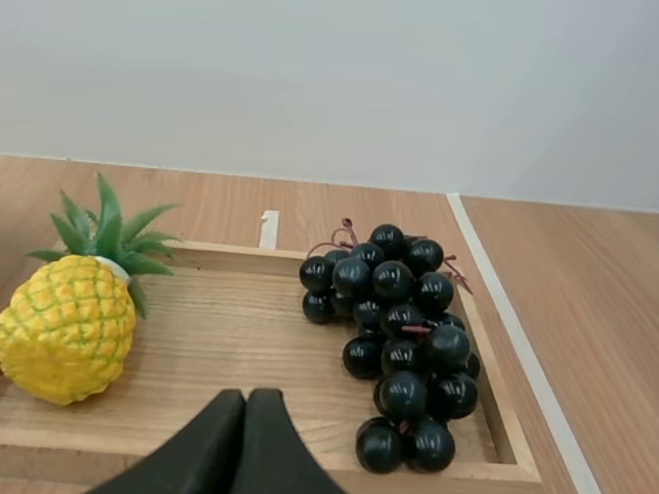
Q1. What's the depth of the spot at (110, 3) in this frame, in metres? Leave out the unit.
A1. 0.401

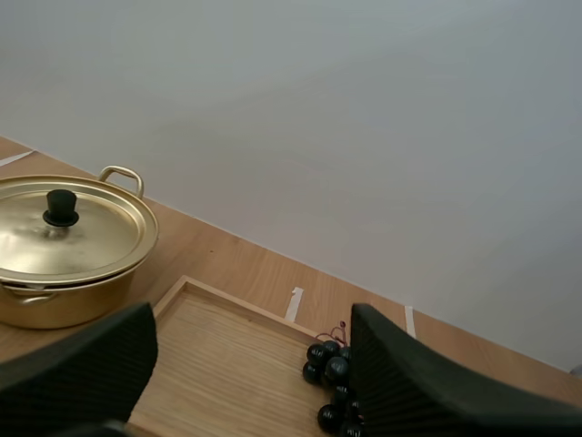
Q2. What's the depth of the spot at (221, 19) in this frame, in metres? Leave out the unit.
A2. 0.402

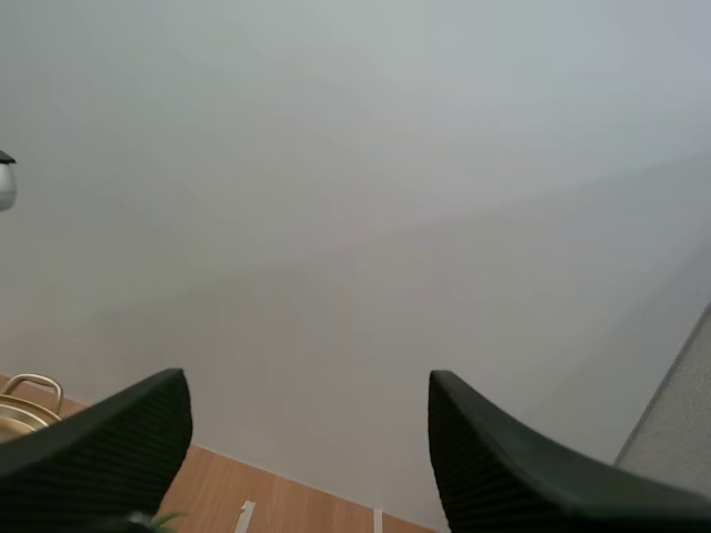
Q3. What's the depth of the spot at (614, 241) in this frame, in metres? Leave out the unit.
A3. 0.487

